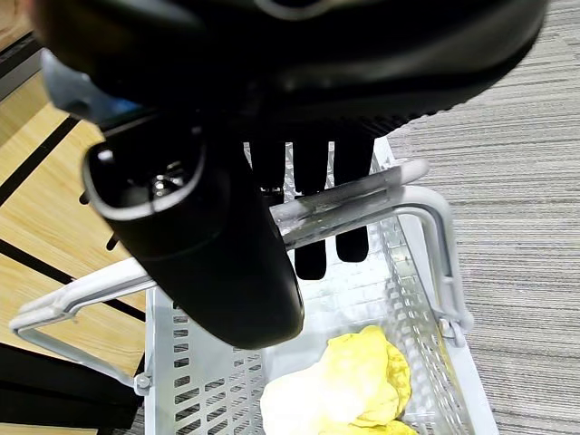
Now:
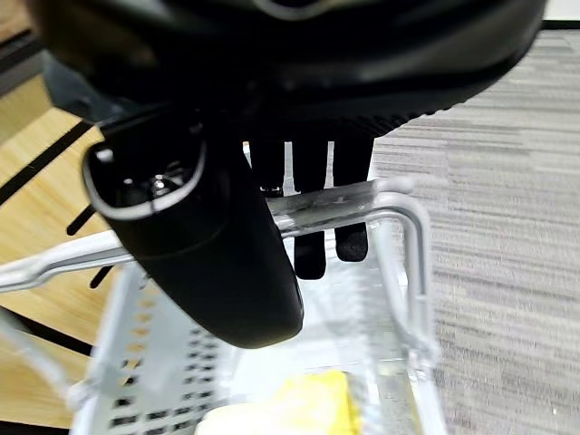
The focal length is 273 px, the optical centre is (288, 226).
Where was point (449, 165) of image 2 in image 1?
hidden
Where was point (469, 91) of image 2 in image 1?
on the gripper
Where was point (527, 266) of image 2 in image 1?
[483, 184]
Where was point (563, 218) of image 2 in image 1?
[512, 139]
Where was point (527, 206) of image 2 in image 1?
[480, 135]
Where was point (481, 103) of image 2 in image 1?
hidden
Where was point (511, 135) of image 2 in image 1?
hidden
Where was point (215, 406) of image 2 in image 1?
hidden
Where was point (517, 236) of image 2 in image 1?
[472, 162]
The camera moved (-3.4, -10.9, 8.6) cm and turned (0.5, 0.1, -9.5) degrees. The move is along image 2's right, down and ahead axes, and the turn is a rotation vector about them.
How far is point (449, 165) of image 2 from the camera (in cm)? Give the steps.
Match in image 1: hidden, so can't triangulate
Depth by eye ~ 86.3 cm
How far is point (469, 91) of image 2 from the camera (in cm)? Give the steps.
Match in image 1: it moves with the camera, so can't triangulate
Depth by eye ~ 6.4 cm
